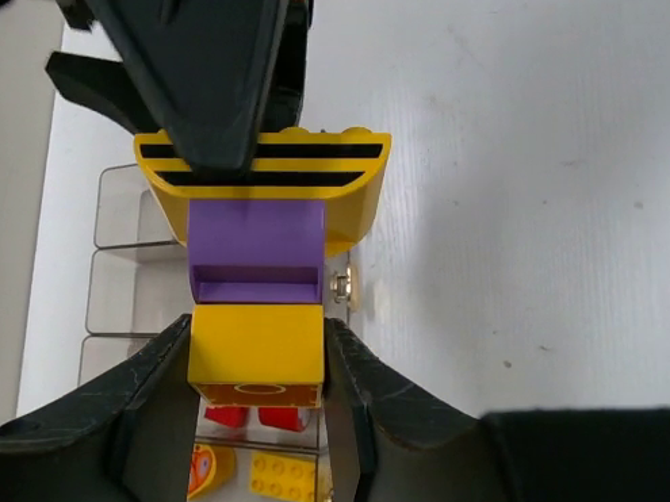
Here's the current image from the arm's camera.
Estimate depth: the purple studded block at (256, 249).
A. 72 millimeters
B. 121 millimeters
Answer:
B
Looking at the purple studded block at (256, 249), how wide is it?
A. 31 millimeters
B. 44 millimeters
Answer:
A
